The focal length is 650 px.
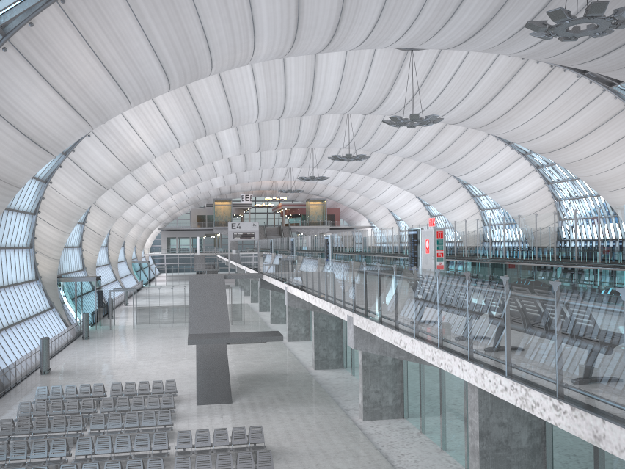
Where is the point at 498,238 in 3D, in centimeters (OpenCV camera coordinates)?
(589, 12, 2055)

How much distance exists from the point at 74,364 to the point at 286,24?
21377mm

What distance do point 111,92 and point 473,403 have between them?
68.5 feet

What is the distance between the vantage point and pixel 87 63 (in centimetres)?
2580

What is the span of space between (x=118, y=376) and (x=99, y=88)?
46.0ft

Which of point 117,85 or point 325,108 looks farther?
point 325,108

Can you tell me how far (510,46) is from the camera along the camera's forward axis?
3499 cm

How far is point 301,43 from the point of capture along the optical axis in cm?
3137

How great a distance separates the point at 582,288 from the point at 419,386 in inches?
689

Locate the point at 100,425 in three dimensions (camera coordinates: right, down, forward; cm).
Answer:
(-715, 644, 2199)

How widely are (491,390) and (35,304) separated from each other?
40.7 m

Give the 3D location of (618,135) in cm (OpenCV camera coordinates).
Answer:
(2333, -756, 4954)

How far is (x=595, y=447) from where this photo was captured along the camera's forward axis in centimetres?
1239

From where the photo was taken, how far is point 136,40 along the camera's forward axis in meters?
26.0

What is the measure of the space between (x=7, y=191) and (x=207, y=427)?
46.7 feet

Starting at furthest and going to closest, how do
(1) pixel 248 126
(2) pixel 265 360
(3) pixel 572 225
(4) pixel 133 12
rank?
1. (1) pixel 248 126
2. (2) pixel 265 360
3. (4) pixel 133 12
4. (3) pixel 572 225

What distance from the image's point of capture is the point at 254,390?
28.6m

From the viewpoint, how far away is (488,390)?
7232mm

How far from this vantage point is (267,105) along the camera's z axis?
46.9m

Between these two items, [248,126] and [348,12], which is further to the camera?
[248,126]

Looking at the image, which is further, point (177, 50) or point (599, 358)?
point (177, 50)

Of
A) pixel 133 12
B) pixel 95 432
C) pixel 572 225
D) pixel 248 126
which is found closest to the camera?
pixel 572 225

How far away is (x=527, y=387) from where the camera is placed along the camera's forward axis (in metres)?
6.39
